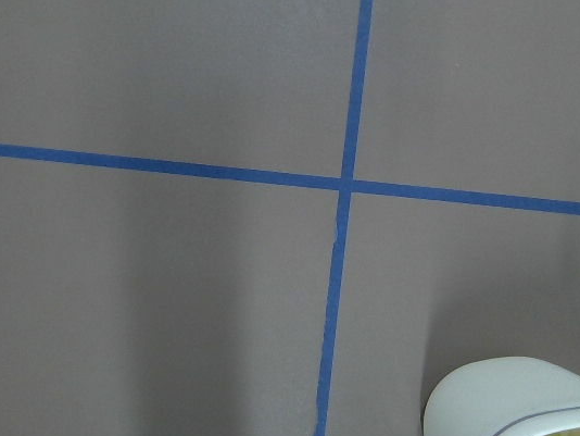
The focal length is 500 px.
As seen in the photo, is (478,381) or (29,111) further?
(29,111)

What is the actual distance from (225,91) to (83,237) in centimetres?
16.5

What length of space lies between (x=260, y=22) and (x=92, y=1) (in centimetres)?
13.5

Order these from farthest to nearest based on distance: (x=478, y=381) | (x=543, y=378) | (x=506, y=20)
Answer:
(x=506, y=20) > (x=478, y=381) > (x=543, y=378)

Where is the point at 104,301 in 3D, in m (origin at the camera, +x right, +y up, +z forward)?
(-0.152, -0.069, 0.410)

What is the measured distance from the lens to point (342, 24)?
405mm

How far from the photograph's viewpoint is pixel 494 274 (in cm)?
40.7

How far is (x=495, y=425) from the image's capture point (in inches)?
11.41

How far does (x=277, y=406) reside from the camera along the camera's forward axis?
41.0 centimetres

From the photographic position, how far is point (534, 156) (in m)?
0.405

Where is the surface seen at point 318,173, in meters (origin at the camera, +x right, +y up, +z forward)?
(0.023, 0.036, 0.407)

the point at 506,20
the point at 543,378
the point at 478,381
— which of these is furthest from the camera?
the point at 506,20

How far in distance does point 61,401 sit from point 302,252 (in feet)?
0.770

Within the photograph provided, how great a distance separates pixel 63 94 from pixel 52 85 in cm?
1.1

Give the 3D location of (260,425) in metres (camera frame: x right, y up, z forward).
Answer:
(-0.025, -0.171, 0.410)

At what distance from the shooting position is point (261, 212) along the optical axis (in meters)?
0.408

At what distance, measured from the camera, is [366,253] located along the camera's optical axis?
16.04 inches

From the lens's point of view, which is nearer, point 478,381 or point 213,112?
point 478,381

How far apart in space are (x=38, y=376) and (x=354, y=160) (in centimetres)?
31.5

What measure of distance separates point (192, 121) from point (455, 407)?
0.292m

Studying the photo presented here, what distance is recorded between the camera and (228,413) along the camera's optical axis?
41.0 cm

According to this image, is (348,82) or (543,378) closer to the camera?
(543,378)

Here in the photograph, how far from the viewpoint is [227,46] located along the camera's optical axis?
15.99 inches
